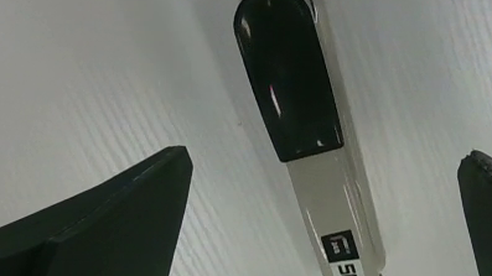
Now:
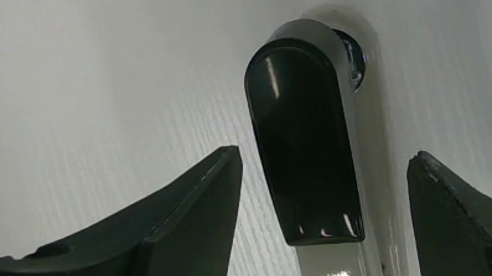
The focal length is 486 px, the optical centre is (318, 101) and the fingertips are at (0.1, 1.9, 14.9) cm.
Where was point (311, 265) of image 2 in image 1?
[301, 175]
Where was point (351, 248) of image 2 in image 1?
[334, 154]
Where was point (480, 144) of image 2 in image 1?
[415, 67]
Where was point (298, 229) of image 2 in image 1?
[289, 146]
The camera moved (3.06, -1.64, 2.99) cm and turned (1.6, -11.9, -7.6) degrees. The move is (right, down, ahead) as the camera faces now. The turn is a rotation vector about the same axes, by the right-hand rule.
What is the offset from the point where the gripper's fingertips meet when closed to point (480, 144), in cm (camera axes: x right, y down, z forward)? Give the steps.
Same point in image 1: (415, 67)
Lens distortion: small
Without the rotation = (415, 67) rotated by (-1.6, 11.9, 7.6) degrees = (529, 100)
Parallax in x = 529 - 480 = 49 px
Pixels from centre = 529 - 318 = 211 px
Depth = (focal length × move right - pixels from centre × move ahead) / parallax = (486 × 3.06 - 211 × 2.99) / 49 = (1487.16 - 630.89) / 49 = 856.27 / 49 = 17.5 cm
Right of the camera = (x - centre x) × depth / focal length = (480 - 318) × 17.5 / 486 = 5.8 cm
Down from the camera = (y - centre y) × depth / focal length = (144 - 101) × 17.5 / 486 = 1.5 cm
Offset = (right, down, depth) - fingertips = (5.8, 1.5, 17.5) - (0.1, 1.9, 14.9) = (5.7, -0.4, 2.6) cm
If I closed now, would that point be between the fingertips? no
